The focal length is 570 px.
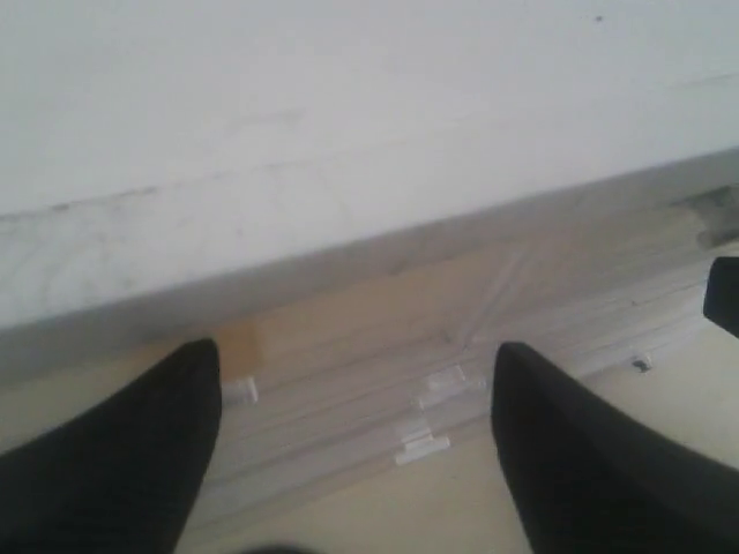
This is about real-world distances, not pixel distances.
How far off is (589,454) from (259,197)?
0.196 ft

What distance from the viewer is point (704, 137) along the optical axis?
4.89 inches

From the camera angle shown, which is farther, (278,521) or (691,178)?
(278,521)

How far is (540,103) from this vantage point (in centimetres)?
11.3

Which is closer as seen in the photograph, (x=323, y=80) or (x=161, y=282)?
(x=161, y=282)

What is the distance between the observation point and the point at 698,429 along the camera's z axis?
34.2 cm

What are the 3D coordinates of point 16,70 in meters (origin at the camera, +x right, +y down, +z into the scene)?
(-0.059, -0.031, 0.097)

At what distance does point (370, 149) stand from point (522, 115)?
3.3 centimetres

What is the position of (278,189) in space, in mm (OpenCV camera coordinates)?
(-14, -10, 88)

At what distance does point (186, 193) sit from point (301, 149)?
0.022m

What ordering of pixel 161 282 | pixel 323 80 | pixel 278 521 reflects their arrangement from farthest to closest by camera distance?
pixel 278 521, pixel 323 80, pixel 161 282

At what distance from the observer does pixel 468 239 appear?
103mm

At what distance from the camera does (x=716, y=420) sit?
34.7cm

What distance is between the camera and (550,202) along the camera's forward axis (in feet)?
0.344

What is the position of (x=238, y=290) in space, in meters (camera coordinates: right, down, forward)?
(-0.019, 0.006, 0.086)

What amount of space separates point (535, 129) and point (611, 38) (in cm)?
4.2

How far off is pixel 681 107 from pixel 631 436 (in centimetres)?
8.2

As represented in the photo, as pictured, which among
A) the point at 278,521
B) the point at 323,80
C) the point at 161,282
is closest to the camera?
the point at 161,282

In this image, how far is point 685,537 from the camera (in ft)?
0.186

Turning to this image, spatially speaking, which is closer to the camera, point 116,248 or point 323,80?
point 116,248

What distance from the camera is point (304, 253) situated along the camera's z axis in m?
0.085

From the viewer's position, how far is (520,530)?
0.298 metres

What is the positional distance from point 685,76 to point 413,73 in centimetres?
6.9
